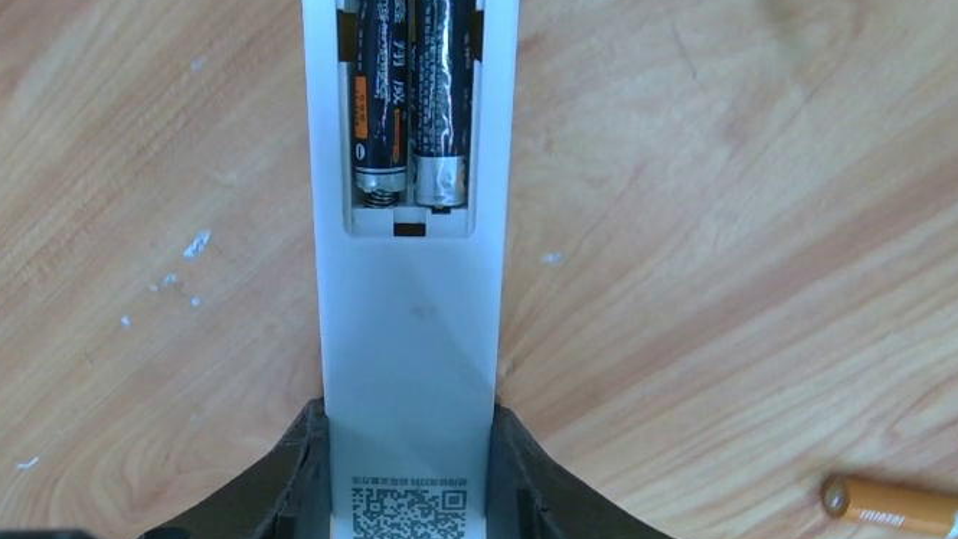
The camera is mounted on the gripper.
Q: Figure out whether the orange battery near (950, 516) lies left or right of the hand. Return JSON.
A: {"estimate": "right"}
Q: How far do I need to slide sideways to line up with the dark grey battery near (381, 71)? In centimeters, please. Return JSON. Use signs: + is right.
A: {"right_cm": -0.6}
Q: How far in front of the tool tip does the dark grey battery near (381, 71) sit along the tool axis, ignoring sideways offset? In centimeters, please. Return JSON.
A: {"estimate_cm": 2.4}
